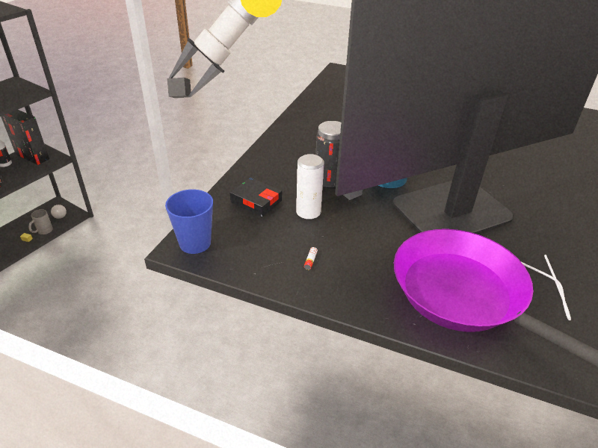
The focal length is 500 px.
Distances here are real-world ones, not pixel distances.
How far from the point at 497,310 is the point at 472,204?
0.891ft

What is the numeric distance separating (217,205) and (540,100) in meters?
0.70

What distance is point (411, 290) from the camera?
908 mm

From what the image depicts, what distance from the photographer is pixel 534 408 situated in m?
1.72

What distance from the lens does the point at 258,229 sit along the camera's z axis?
103.6 centimetres

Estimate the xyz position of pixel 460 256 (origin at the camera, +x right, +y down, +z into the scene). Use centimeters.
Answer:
(31.5, 6.4, 98.1)

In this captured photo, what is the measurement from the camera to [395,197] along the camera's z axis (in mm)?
1117

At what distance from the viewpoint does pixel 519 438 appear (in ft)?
5.36

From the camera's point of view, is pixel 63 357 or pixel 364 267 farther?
pixel 364 267

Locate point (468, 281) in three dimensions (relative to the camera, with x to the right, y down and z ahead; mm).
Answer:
(314, 106, 930)

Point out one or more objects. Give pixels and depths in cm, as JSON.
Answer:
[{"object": "battery", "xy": [310, 258], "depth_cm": 95.2}, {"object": "monitor", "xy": [459, 95], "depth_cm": 89.6}, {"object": "can", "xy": [309, 186], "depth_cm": 100.5}, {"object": "block", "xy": [179, 87], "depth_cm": 113.2}]

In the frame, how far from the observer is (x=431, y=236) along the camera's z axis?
97.7 cm

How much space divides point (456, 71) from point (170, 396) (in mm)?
1405

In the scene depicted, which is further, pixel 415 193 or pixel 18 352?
pixel 415 193

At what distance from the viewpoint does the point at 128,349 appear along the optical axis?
1865 millimetres

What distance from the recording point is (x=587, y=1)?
35.16 inches

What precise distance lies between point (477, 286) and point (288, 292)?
0.35 m

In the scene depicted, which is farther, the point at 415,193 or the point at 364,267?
the point at 415,193
